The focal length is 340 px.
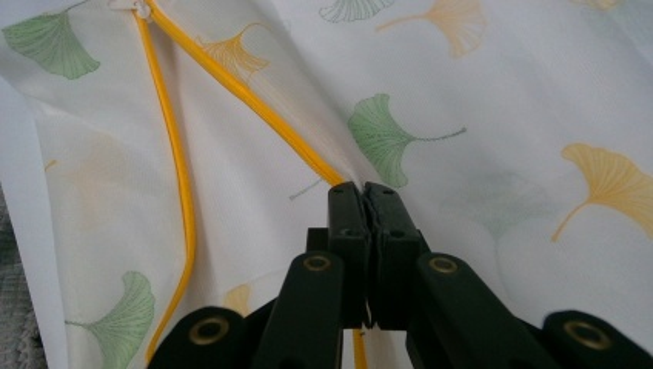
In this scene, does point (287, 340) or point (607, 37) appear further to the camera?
point (607, 37)

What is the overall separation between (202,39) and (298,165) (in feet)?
0.30

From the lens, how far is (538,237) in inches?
6.38

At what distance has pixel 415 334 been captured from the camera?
71mm

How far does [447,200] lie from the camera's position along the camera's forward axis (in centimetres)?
16.9

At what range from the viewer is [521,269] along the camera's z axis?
0.16 metres

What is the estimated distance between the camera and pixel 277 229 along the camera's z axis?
168mm

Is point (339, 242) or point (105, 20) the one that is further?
point (105, 20)

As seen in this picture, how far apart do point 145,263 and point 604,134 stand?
0.25 metres

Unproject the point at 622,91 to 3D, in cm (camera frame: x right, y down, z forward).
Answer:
(15.8, -5.0, 17.7)

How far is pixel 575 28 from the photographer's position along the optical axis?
0.19 metres

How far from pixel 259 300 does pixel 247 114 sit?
97 millimetres

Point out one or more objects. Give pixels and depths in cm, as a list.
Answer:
- zip (177, 154): 18.2 cm

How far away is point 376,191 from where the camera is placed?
103 mm

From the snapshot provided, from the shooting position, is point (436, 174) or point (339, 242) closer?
point (339, 242)

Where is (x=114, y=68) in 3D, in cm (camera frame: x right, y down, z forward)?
(-12.4, -6.8, 19.5)

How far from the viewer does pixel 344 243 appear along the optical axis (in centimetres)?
7.6

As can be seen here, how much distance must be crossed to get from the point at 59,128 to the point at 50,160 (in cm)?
1.9
